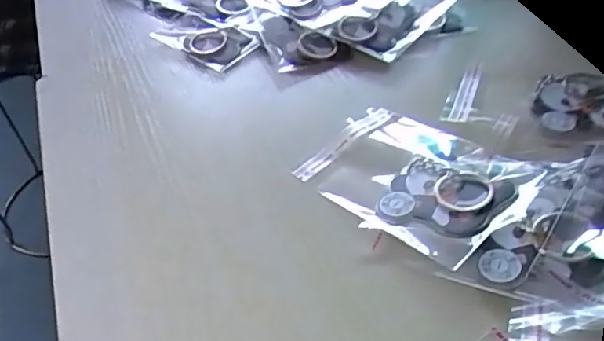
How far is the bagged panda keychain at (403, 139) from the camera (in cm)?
26.3
